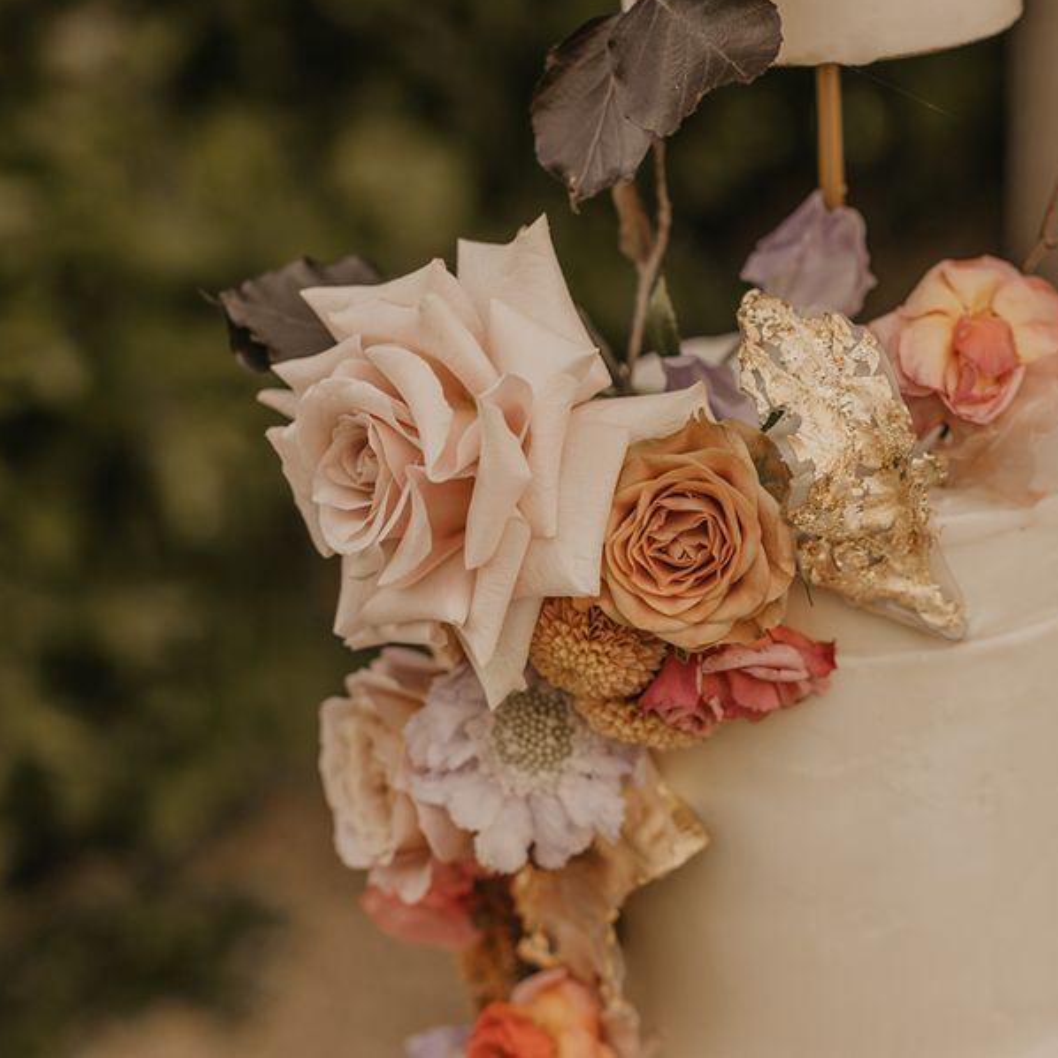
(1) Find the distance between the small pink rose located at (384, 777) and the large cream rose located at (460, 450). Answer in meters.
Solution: Somewhere around 0.13 meters.
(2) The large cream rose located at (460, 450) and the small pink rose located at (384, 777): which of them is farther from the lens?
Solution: The small pink rose is more distant.
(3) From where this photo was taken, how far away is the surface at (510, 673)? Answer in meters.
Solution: It's 0.62 meters away.
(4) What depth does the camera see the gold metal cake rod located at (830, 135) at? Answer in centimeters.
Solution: 69 centimeters or so.
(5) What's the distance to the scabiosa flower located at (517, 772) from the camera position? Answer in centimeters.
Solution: It's roughly 65 centimeters from the lens.
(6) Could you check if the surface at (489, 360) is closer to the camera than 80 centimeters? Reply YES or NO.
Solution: YES
